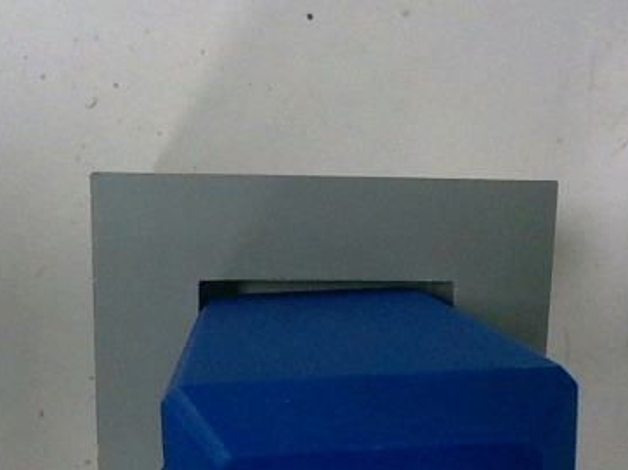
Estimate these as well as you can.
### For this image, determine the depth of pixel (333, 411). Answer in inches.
2.8 inches, roughly.

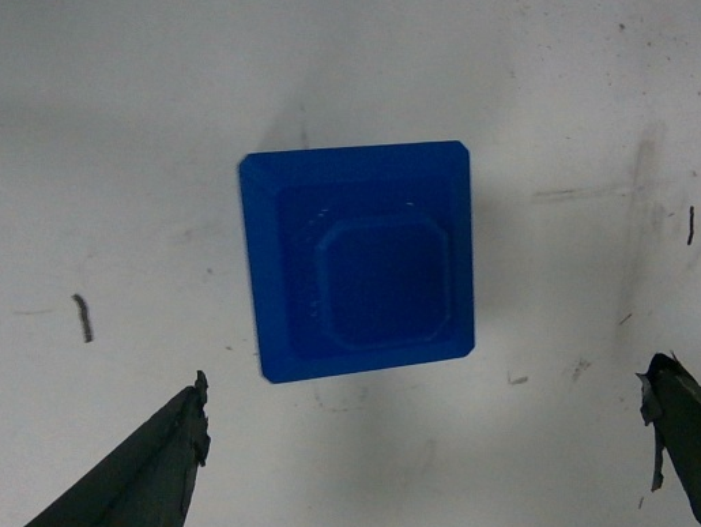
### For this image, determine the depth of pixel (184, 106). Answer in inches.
6.4 inches, roughly.

